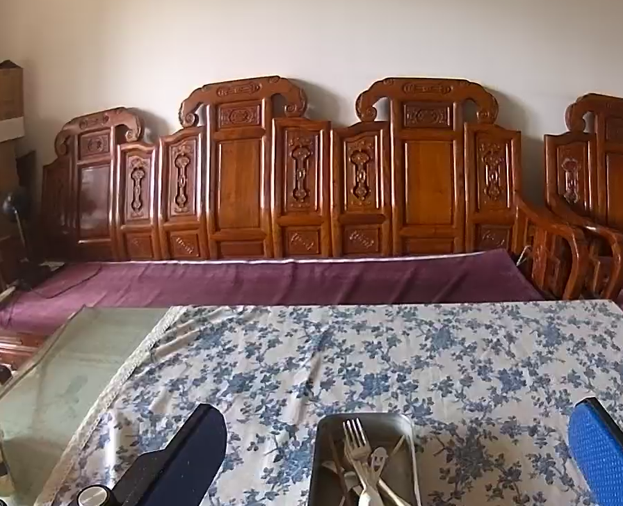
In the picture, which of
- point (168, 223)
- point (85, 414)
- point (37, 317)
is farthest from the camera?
point (168, 223)

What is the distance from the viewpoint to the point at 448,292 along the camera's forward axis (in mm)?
1187

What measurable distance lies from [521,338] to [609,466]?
0.757 m

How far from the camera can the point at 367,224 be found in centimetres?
154.0

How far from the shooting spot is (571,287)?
0.937 meters

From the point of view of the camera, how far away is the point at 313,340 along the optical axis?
2.683 ft

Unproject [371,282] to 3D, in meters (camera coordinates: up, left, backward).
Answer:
(-0.091, -0.185, -1.307)

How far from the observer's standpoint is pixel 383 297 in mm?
1205

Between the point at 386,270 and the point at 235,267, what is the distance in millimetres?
535

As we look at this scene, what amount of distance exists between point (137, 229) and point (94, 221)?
9.98 inches

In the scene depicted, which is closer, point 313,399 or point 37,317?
point 313,399

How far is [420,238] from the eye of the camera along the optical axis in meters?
1.513

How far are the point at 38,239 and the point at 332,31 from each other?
1557mm

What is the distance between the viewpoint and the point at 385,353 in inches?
29.62

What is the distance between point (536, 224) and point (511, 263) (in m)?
0.192

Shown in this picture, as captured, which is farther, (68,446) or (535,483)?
(68,446)

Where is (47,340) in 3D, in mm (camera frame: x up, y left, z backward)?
(-190, 656, -885)

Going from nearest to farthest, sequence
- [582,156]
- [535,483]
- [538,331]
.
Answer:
1. [535,483]
2. [538,331]
3. [582,156]

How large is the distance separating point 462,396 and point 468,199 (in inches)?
39.52

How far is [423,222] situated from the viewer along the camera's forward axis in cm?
150.5

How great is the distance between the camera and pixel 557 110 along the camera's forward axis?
139.6cm

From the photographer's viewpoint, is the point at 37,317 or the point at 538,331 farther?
the point at 37,317

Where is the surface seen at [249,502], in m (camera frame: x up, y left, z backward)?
(-0.302, 0.090, -0.463)
